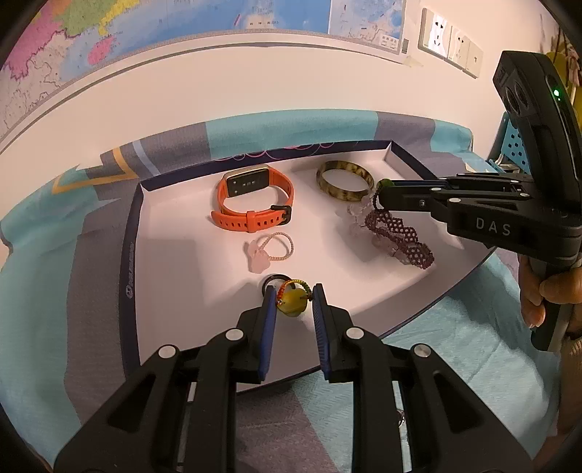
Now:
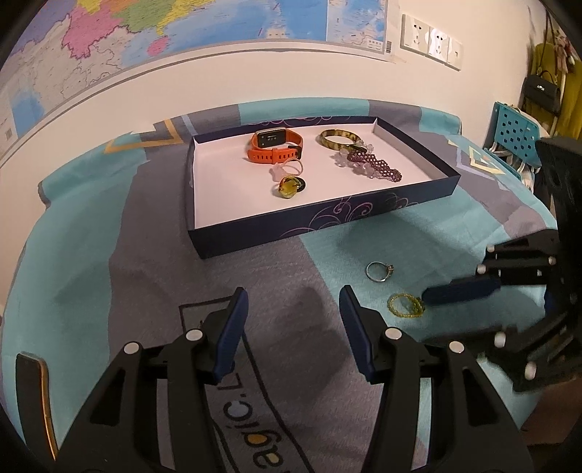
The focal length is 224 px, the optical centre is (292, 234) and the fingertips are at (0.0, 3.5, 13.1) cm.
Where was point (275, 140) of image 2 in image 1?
[254, 185]
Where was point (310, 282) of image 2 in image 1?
[304, 446]
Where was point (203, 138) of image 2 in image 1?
[155, 182]
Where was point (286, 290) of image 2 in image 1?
[273, 455]
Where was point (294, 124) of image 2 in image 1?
[282, 156]
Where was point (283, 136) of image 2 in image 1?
[265, 179]
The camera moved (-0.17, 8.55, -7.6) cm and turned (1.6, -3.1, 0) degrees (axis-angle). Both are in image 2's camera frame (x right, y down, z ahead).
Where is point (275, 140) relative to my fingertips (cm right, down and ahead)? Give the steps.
In image 1: (254, 185)
Lens distortion: too large to triangulate
Depth by eye: about 28.2 cm
Right of the camera: about -2.3 cm
Down from the camera: about -12.6 cm
Offset = (right, down, depth) - fingertips = (-2.3, -12.6, 28.2) - (0.0, 3.5, 13.1) = (-2.3, -16.1, 15.1) cm
Between the fingers? no
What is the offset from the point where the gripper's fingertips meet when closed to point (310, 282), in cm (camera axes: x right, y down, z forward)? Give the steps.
In image 1: (304, 446)
Lens distortion: too large to triangulate
Depth by eye: about 15.4 cm
Right of the camera = (x - centre x) * depth / focal length = (310 - 292) * 15.4 / 224 = 1.2 cm
Down from the camera = (y - centre y) * depth / focal length = (282 - 234) * 15.4 / 224 = 3.3 cm
Offset = (right, down, depth) - fingertips = (1.2, 3.3, 15.4) - (0.0, 3.5, 13.1) = (1.2, -0.2, 2.3) cm
Between the fingers? no
